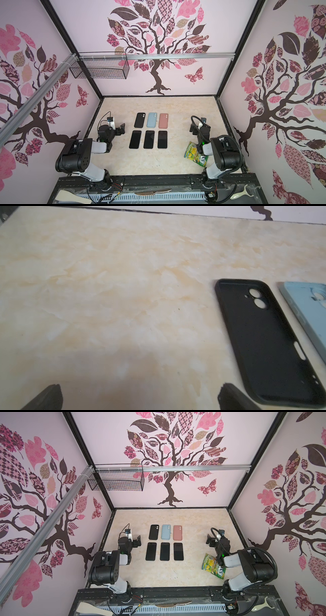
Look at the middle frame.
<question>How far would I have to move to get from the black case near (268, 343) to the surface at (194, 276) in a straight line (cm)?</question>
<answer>Approx. 12.4 cm.</answer>
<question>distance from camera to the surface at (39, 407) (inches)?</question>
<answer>Approx. 2.7 in.</answer>
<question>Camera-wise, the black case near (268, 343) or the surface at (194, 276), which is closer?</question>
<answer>The black case near (268, 343).</answer>
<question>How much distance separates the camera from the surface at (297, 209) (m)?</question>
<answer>Approx. 0.470 m.</answer>
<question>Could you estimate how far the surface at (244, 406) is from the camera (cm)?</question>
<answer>Approx. 8.5 cm.</answer>
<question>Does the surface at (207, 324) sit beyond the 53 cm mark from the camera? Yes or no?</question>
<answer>No.</answer>
